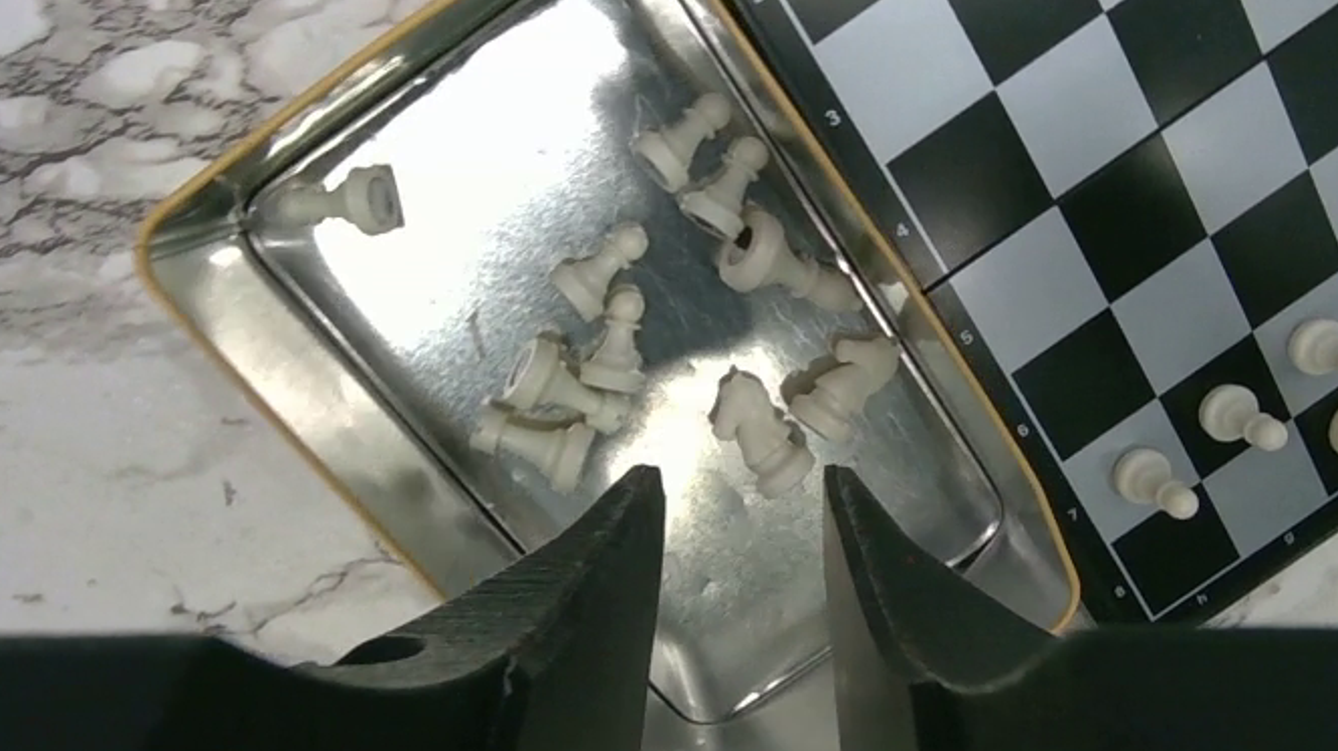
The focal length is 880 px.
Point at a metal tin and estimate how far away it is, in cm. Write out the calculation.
Position in the image: (369, 327)
Edges: (404, 551), (871, 227)
Apparent span = √((871 − 404)² + (551 − 227)²) = 568 px
Real span ≈ 13.3 cm
Distance = focal length × real span / apparent span = 880 × 13.3 / 568 = 20.6 cm
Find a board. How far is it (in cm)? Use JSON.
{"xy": [1212, 109], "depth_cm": 21.6}
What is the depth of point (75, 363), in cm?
20.2
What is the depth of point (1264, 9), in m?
0.210
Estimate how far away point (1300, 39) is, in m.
0.214
